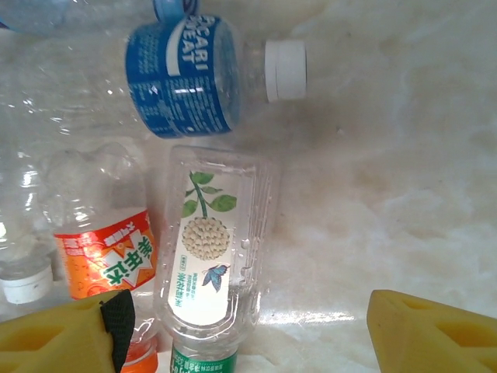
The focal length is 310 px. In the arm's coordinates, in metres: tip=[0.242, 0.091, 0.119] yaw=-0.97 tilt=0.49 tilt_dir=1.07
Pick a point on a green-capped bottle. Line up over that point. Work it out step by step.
Green-capped bottle: pixel (205, 263)
Where the gripper would land: (288, 239)
Gap right in the picture ≈ -0.035 m
Gap up in the picture ≈ -0.003 m
Picture right, in the arm's axes = (cos(yaw), sin(yaw)) = (cos(-0.97), sin(-0.97)) = (0.565, -0.825)
Picture up, in the arm's axes = (-sin(yaw), cos(yaw)) = (0.825, 0.565)
Move = gap right × picture right + gap up × picture up = -0.035 × (0.565, -0.825) + (-0.003) × (0.825, 0.565) = (-0.022, 0.027) m
Target = tip + move = (0.242, 0.091) + (-0.022, 0.027) = (0.220, 0.118) m
Distance to move = √((-0.022)² + 0.027²) = 0.035 m
Lined up before the move (within 0.02 m)? 0.035 ≥ 0.02, so no
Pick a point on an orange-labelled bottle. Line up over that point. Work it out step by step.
Orange-labelled bottle: pixel (104, 256)
Where the gripper would land: (288, 239)
Gap right in the picture ≈ -0.096 m
Gap up in the picture ≈ -0.003 m
Picture right, in the arm's axes = (cos(yaw), sin(yaw)) = (cos(-0.97), sin(-0.97)) = (0.565, -0.825)
Picture up, in the arm's axes = (-sin(yaw), cos(yaw)) = (0.825, 0.565)
Move = gap right × picture right + gap up × picture up = -0.096 × (0.565, -0.825) + (-0.003) × (0.825, 0.565) = (-0.057, 0.078) m
Target = tip + move = (0.242, 0.091) + (-0.057, 0.078) = (0.185, 0.169) m
Distance to move = √((-0.057)² + 0.078²) = 0.097 m
Lined up before the move (within 0.02 m)? 0.097 ≥ 0.02, so no
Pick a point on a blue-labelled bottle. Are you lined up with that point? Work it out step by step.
Blue-labelled bottle: pixel (187, 74)
Where the gripper would land: (288, 239)
Gap right in the picture ≈ -0.040 m
Gap up in the picture ≈ 0.088 m
Picture right, in the arm's axes = (cos(yaw), sin(yaw)) = (cos(-0.97), sin(-0.97)) = (0.565, -0.825)
Picture up, in the arm's axes = (-sin(yaw), cos(yaw)) = (0.825, 0.565)
Move = gap right × picture right + gap up × picture up = -0.040 × (0.565, -0.825) + 0.088 × (0.825, 0.565) = (0.050, 0.083) m
Target = tip + move = (0.242, 0.091) + (0.050, 0.083) = (0.292, 0.174) m
Distance to move = √(0.050² + 0.083²) = 0.097 m
Lined up (within 0.02 m)? 0.097 ≥ 0.02, so no
